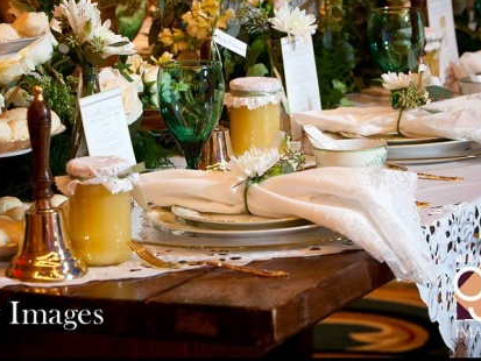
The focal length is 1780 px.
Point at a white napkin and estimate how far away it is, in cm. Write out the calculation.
Location: (315, 202)
Edges: (144, 174), (419, 225)
Span in the image = √((419 - 144)² + (225 - 174)²) = 280 px
Actual span ≈ 34.0 cm
Depth = focal length · actual span / span in the image = 1780 · 34.0 / 280 = 216.1 cm
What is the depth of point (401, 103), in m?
2.758
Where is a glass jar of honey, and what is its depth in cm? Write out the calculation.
Location: (99, 209)
Edges: (97, 156), (100, 264)
Span in the image = √((100 - 97)² + (264 - 156)²) = 108 px
Actual span ≈ 12.7 cm
Depth = focal length · actual span / span in the image = 1780 · 12.7 / 108 = 209.3 cm
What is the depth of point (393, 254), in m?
2.101
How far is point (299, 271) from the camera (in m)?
2.045
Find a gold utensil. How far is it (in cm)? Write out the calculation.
Location: (213, 263)
Edges: (129, 247), (287, 276)
Span in the image = √((287 - 129)² + (276 - 247)²) = 161 px
Actual span ≈ 19.2 cm
Depth = focal length · actual span / span in the image = 1780 · 19.2 / 161 = 212.3 cm
